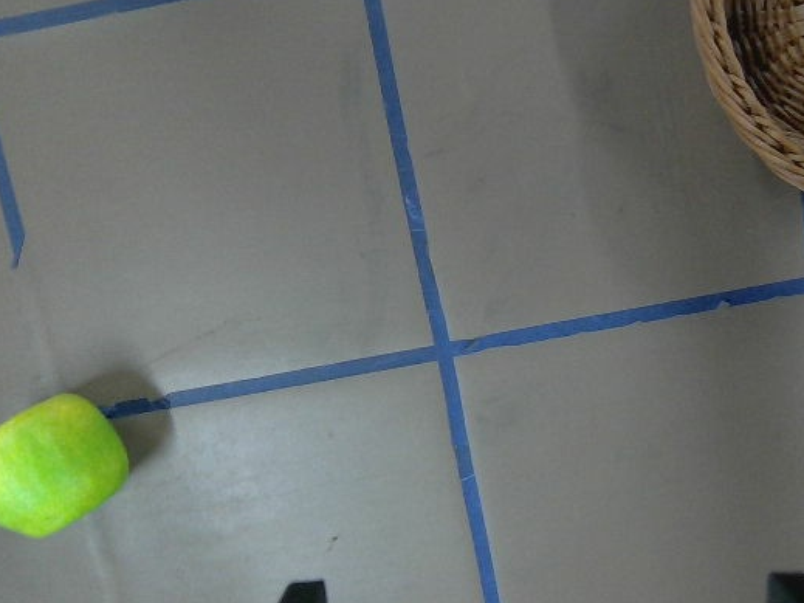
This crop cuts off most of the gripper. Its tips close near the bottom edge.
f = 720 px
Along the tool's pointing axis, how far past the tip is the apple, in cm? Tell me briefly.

Roughly 24 centimeters ahead of the tips.

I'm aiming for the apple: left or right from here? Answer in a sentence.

Pretty sure it's left.

